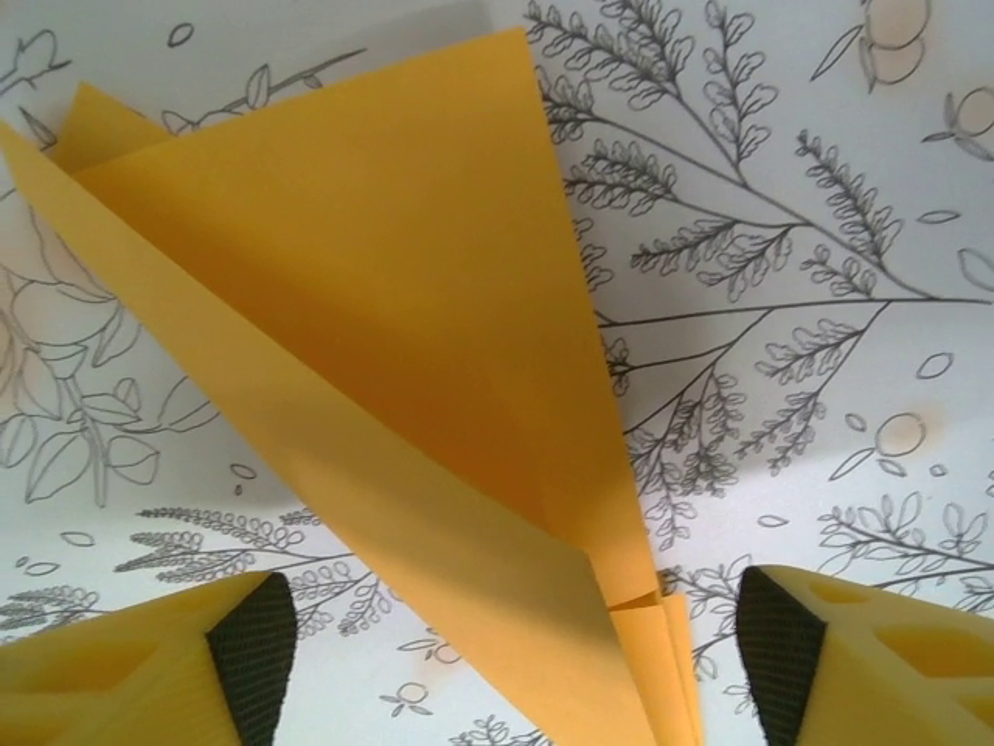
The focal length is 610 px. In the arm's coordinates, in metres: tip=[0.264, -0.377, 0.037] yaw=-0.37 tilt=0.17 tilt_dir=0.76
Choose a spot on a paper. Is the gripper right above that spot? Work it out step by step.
Paper: at (353, 288)
Spot straight below the gripper: (504, 524)
Gap right in the image ≈ -0.023 m
Gap up in the image ≈ 0.047 m
Image right, in the arm's axes = (cos(yaw), sin(yaw)) = (cos(-0.37), sin(-0.37)) = (0.932, -0.362)
Image up, in the arm's axes = (-sin(yaw), cos(yaw)) = (0.362, 0.932)
Move = gap right * image right + gap up * image up = -0.023 * (0.932, -0.362) + 0.047 * (0.362, 0.932) = (-0.004, 0.052) m
Goal = tip + move = (0.264, -0.377) + (-0.004, 0.052) = (0.260, -0.325) m
Distance to move = sqrt((-0.004)^2 + 0.052^2) = 0.052 m
Lined up (within 0.02 m)? 0.052 >= 0.02, so no
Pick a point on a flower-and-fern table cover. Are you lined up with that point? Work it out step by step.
Flower-and-fern table cover: at (778, 163)
Spot straight below the gripper: (504, 524)
Gap right in the image ≈ 0.044 m
Gap up in the image ≈ 0.064 m
Image right, in the arm's axes = (cos(yaw), sin(yaw)) = (cos(-0.37), sin(-0.37)) = (0.932, -0.362)
Image up, in the arm's axes = (-sin(yaw), cos(yaw)) = (0.362, 0.932)
Move = gap right * image right + gap up * image up = 0.044 * (0.932, -0.362) + 0.064 * (0.362, 0.932) = (0.064, 0.044) m
Goal = tip + move = (0.264, -0.377) + (0.064, 0.044) = (0.328, -0.333) m
Distance to move = sqrt(0.064^2 + 0.044^2) = 0.078 m
Lined up (within 0.02 m)? 0.078 >= 0.02, so no
